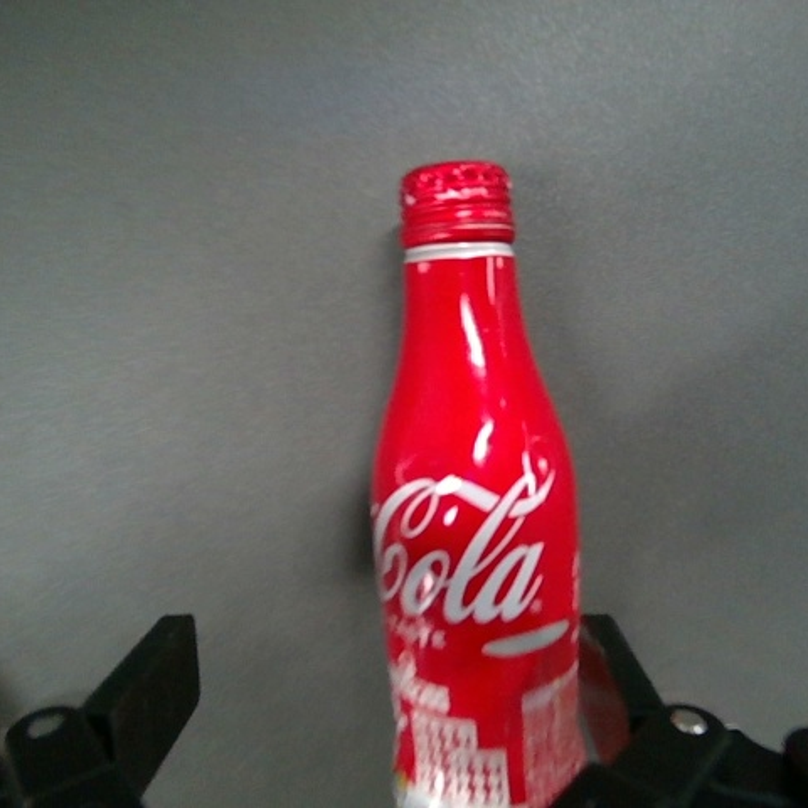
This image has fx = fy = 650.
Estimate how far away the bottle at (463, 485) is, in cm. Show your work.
Real size ≈ 4.6 cm
Edges: (373, 489), (573, 482)
Apparent size = √((573 − 373)² + (489 − 482)²) = 200 px
Depth = focal length × real size ÷ apparent size = 650 × 4.6 ÷ 200 = 14.9 cm
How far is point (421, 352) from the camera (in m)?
0.15
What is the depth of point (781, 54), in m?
0.18
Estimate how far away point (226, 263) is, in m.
0.18
